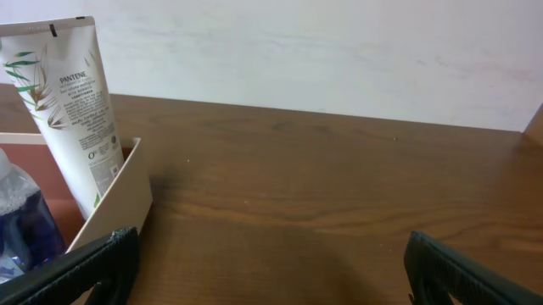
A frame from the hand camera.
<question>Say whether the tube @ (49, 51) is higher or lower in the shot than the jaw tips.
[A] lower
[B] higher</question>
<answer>[B]</answer>
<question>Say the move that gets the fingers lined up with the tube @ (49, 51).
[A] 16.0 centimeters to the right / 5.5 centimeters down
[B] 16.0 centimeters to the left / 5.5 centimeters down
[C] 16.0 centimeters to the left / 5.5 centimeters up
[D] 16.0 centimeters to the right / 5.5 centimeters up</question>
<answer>[C]</answer>
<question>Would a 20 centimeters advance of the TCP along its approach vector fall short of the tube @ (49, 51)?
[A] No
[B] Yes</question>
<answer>[A]</answer>
